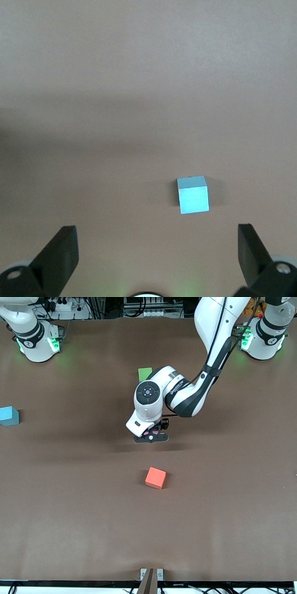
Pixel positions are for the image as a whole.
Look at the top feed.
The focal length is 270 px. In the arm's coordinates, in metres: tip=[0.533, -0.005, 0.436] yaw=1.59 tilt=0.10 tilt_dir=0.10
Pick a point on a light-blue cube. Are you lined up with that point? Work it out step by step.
Light-blue cube: pixel (193, 195)
Spot straight below the gripper: (168, 113)
Gap right in the picture ~ 0.051 m
Gap up in the picture ~ -0.171 m
Picture right, in the arm's axes = (cos(yaw), sin(yaw)) = (cos(1.59), sin(1.59)) = (-0.019, 1.000)
Picture up, in the arm's axes = (-sin(yaw), cos(yaw)) = (-1.000, -0.019)
Move = gap right * picture right + gap up * picture up = 0.051 * (-0.019, 1.000) + (-0.171) * (-1.000, -0.019) = (0.170, 0.054) m
New position = tip + move = (0.533, -0.005) + (0.170, 0.054) = (0.703, 0.049) m
Distance to move = sqrt(0.170**2 + 0.054**2) = 0.178 m
Lined up (within 0.02 m)? 0.178 >= 0.02, so no
